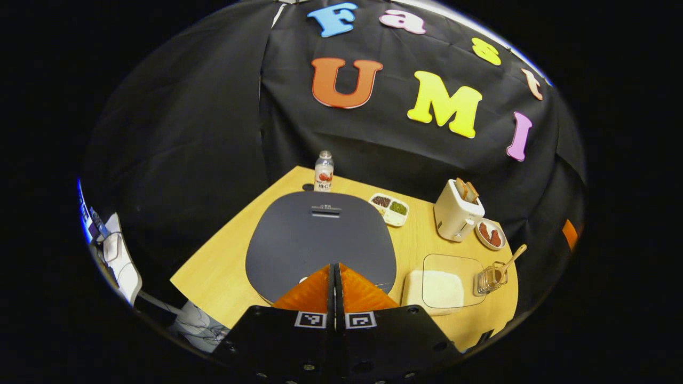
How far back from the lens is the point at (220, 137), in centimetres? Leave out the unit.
61.1
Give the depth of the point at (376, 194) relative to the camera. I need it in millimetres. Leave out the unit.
621
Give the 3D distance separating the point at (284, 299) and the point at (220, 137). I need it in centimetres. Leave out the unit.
83.7
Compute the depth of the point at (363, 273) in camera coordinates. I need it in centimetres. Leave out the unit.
19.3
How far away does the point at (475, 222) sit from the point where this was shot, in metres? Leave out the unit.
0.387
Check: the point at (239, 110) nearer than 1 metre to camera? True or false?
True
